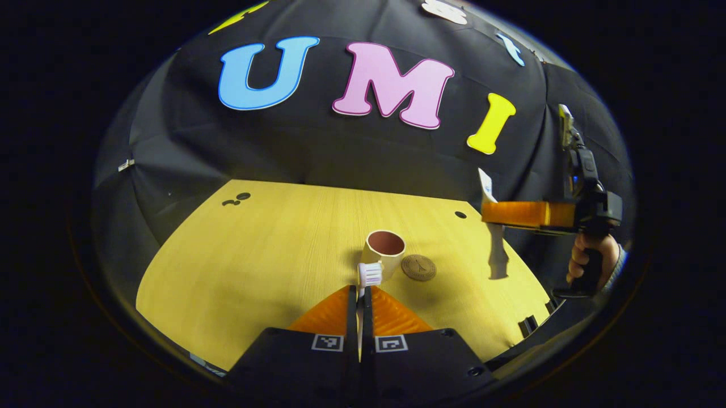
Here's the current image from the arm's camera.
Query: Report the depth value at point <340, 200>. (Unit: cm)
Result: 61.6
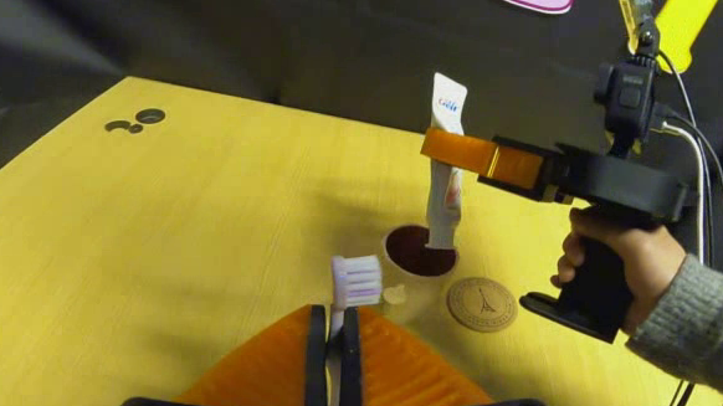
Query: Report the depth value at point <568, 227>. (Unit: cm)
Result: 60.5
